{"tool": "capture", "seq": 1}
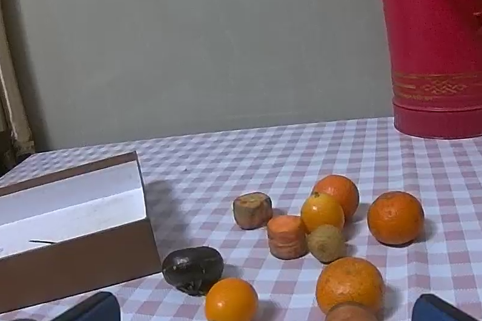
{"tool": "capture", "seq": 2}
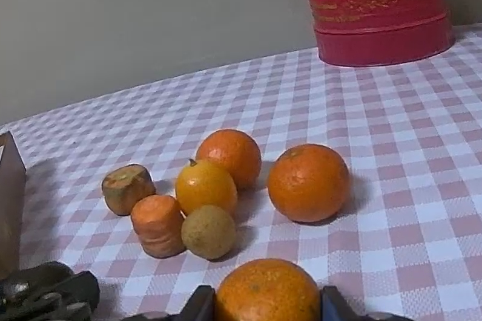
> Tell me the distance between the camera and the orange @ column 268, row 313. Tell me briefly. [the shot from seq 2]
Maybe 12.6 cm.
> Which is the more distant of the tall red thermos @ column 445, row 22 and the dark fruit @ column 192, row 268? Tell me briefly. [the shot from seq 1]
The tall red thermos, it's more distant.
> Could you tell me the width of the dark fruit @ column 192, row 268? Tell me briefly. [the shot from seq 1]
My estimate is 4.2 cm.
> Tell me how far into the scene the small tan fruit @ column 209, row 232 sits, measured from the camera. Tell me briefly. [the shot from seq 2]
Around 20.7 cm.
